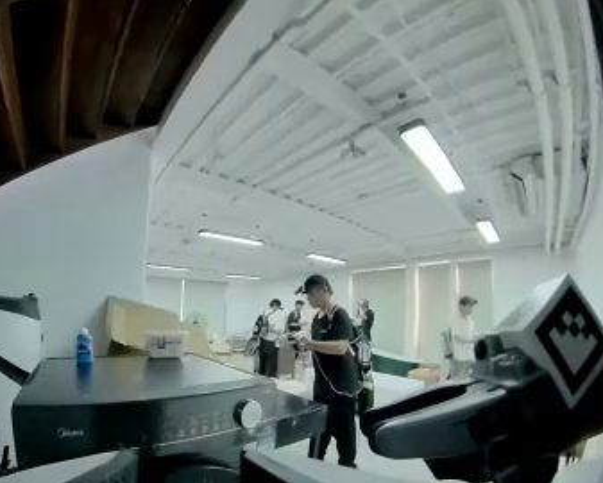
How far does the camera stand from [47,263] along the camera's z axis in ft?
3.905

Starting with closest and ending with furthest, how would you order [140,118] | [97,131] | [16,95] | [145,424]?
[145,424] → [16,95] → [97,131] → [140,118]

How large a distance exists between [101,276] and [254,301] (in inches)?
152.08

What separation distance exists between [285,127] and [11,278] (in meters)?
2.466

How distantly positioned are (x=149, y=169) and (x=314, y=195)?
93.62 inches

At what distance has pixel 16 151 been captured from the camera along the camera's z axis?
0.997 meters

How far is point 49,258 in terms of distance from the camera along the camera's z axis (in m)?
1.208

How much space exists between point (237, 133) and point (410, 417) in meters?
2.692

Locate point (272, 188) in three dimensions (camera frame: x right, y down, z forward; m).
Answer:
(-0.354, -0.695, 3.695)

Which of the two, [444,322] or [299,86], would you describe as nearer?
[299,86]

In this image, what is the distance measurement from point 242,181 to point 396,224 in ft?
8.905

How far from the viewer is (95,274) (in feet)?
4.730

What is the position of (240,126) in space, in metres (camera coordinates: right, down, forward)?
(-0.485, -1.053, 2.445)

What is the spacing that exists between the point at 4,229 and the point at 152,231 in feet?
10.896

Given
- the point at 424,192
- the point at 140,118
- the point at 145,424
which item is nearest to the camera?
the point at 145,424

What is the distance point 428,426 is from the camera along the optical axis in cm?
15.9

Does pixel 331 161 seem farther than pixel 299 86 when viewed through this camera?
Yes

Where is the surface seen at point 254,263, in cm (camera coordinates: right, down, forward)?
(-88.3, 41.8, 529.8)

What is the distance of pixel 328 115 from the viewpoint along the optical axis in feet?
7.917

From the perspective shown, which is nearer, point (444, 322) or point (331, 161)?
point (331, 161)

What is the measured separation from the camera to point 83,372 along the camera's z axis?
469mm

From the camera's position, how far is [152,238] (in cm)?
423.9

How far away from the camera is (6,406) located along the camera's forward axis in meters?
0.520
